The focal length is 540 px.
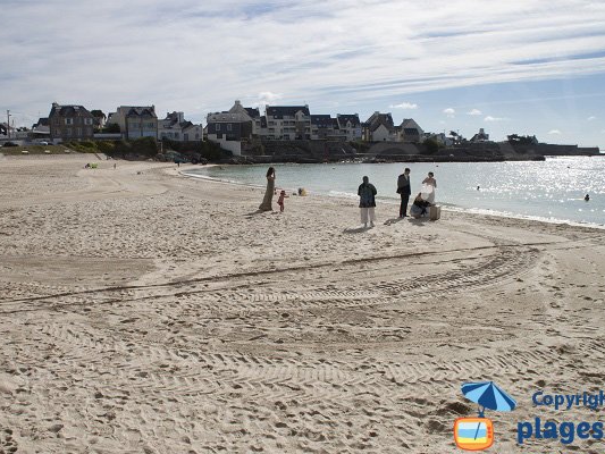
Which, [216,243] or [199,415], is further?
[216,243]

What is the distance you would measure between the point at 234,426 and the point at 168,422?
0.59 m

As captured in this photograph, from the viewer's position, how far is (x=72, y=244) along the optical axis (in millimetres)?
12785

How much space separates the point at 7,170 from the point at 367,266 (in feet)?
135

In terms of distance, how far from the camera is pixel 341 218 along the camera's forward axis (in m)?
19.4

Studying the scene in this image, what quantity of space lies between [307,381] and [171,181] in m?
39.3

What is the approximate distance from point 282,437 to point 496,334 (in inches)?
154

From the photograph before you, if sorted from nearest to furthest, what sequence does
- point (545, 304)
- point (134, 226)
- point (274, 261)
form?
point (545, 304) < point (274, 261) < point (134, 226)

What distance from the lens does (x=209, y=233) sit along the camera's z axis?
15.1 meters

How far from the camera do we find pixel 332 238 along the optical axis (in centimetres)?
1463

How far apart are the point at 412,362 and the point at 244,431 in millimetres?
2425

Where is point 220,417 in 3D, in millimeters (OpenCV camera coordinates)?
(-752, 1750, 4970)

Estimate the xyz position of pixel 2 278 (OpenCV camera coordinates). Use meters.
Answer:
(-5.34, 0.92, 9.59)

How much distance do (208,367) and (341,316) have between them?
2.61 metres

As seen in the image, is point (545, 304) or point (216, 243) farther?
point (216, 243)

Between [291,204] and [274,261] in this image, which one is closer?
[274,261]

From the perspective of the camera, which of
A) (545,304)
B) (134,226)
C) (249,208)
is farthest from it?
(249,208)

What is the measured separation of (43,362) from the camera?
19.6ft

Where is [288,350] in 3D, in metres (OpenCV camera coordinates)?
(-0.17, 1.51, 6.64)

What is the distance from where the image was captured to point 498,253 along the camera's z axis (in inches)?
519

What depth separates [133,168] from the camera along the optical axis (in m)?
64.2

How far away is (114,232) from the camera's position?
48.5ft

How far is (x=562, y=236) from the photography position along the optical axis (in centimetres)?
1636
